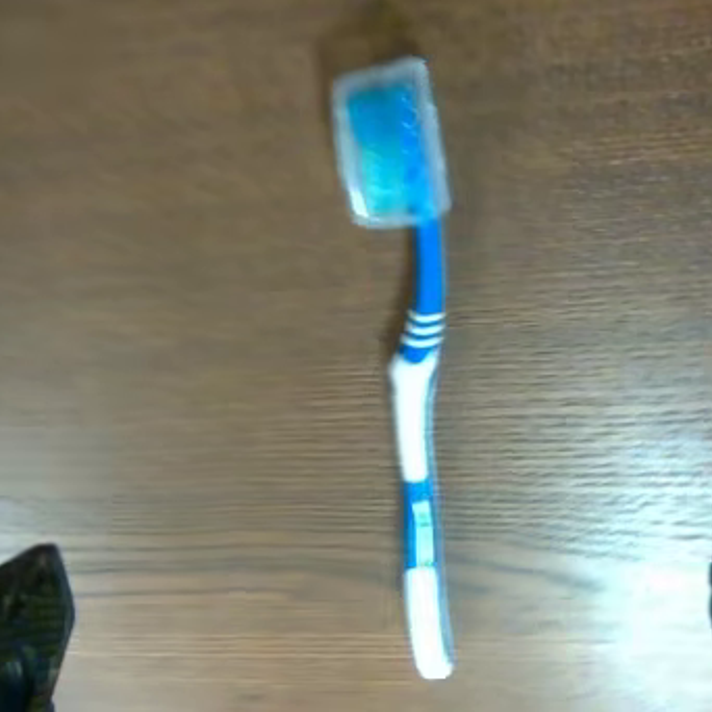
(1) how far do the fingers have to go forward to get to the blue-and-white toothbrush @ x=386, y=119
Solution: Approximately 9.3 centimetres.
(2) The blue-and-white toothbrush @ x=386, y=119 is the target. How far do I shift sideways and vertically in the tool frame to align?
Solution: Right: 0.3 centimetres and up: 5.1 centimetres.
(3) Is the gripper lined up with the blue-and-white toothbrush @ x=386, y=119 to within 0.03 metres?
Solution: No.
